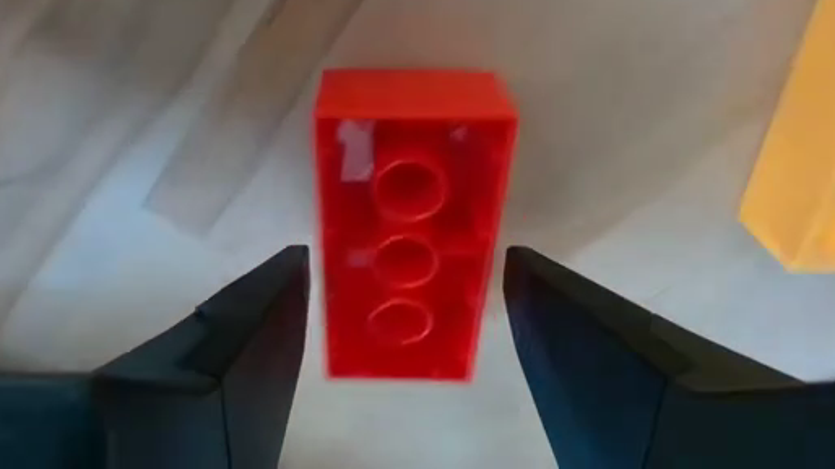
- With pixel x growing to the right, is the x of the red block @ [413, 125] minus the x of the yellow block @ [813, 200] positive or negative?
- negative
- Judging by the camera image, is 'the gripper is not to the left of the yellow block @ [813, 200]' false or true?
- false
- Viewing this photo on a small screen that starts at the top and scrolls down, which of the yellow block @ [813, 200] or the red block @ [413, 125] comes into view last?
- the yellow block
